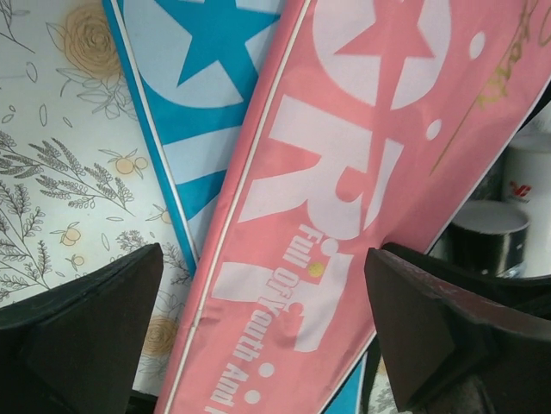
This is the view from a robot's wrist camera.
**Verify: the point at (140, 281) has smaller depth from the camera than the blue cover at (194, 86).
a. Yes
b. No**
a

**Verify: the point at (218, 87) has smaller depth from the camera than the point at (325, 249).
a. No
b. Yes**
b

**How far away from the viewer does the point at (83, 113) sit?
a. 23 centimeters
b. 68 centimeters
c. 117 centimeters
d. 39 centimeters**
a

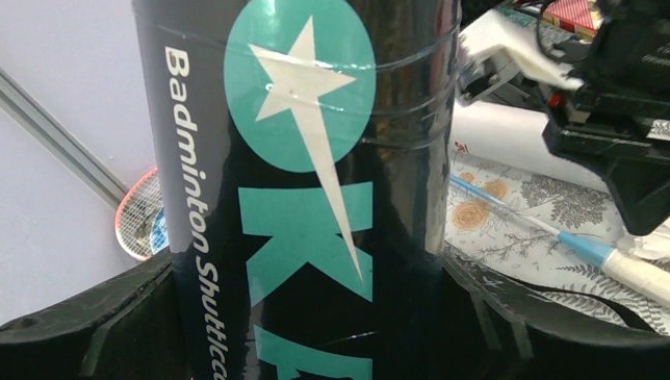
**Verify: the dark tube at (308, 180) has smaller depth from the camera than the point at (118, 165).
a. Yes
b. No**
a

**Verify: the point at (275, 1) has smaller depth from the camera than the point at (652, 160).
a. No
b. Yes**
b

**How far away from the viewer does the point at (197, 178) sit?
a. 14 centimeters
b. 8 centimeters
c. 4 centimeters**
b

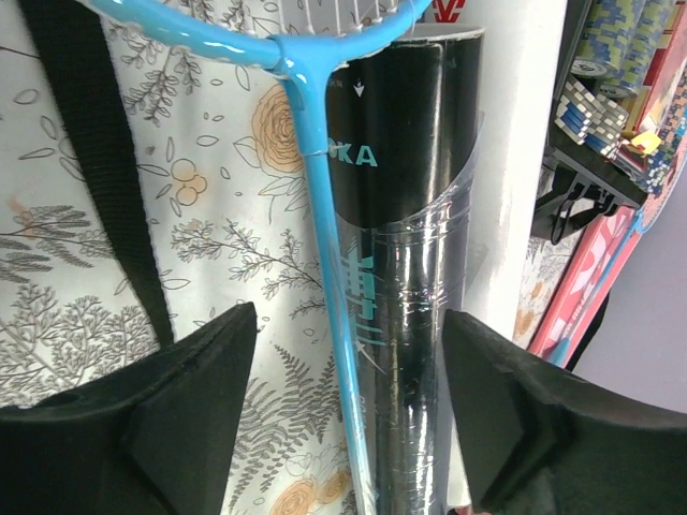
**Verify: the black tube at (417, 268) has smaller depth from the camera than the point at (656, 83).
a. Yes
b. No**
a

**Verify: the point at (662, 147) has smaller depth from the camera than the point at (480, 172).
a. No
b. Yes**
a

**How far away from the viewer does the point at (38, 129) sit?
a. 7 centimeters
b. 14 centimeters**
b

